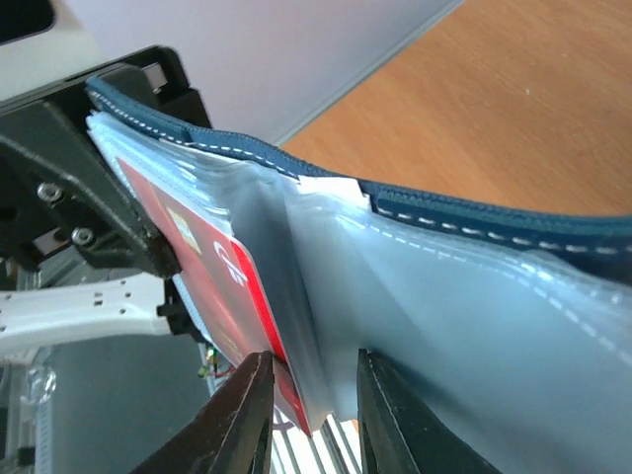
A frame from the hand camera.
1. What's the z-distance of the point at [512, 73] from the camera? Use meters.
Roughly 0.500 meters.
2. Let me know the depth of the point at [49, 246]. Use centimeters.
Roughly 16.8 centimeters.
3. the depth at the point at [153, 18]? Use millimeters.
Roughly 508 millimeters.
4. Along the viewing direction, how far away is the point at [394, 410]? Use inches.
Roughly 2.5 inches.
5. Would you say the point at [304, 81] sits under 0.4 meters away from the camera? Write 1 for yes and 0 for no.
0
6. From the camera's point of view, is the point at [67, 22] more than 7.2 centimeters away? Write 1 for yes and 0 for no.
1
